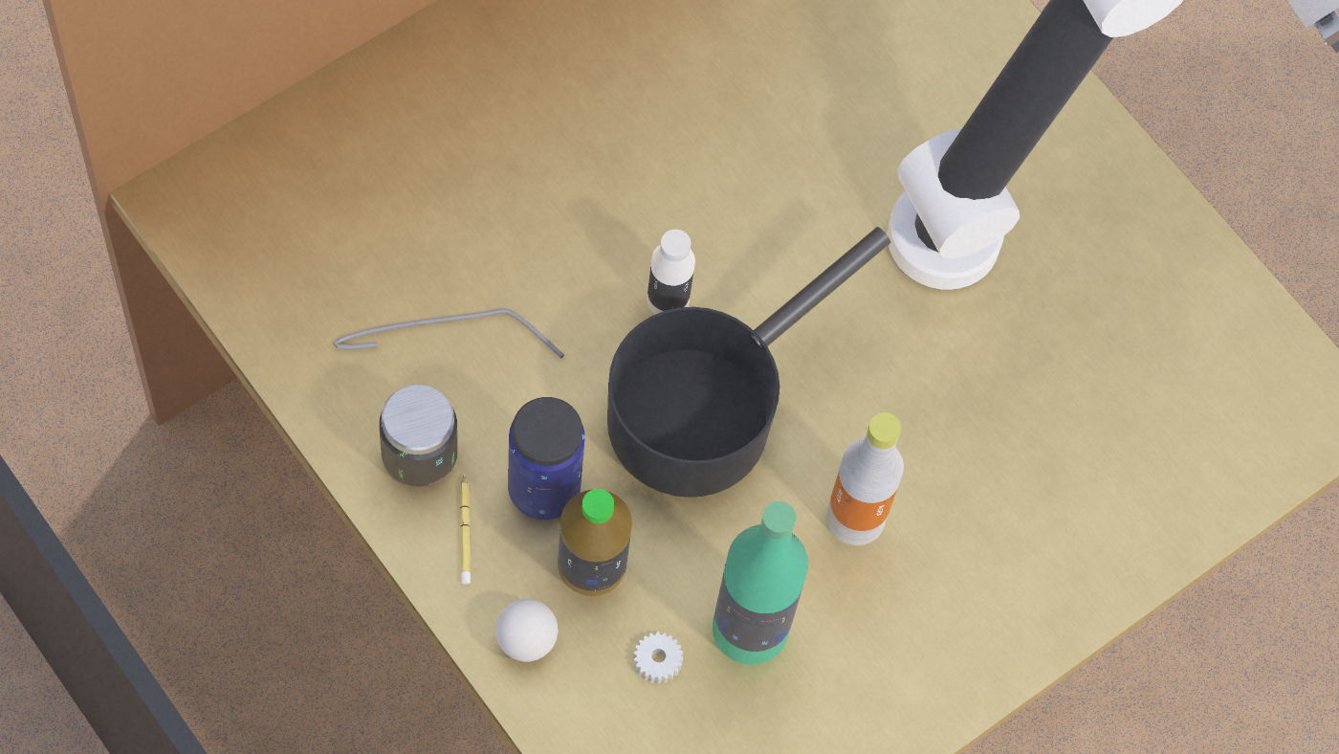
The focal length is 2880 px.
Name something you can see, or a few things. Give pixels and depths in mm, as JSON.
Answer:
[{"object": "jar", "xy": [545, 457], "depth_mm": 2749}, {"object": "gear", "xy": [653, 667], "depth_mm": 2815}]

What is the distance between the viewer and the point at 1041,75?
272.6cm

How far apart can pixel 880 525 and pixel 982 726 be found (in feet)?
0.73

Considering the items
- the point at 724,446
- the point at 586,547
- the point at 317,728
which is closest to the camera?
the point at 586,547

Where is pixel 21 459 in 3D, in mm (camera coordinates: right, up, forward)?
(-792, -101, 3523)

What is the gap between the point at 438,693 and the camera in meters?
3.43

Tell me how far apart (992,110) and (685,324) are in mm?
380

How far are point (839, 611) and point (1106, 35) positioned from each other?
62.9 centimetres

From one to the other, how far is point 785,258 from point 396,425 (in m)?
0.47

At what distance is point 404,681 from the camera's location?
3.44 m

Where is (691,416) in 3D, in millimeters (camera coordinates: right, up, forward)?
(22, -40, 2937)

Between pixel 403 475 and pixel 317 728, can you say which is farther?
pixel 317 728

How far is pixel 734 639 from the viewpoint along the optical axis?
9.144ft

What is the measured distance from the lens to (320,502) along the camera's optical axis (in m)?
3.52

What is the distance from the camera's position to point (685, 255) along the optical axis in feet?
9.45

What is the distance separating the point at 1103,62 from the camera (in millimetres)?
3849

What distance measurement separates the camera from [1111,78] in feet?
12.60

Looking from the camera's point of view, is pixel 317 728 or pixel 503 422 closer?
pixel 503 422
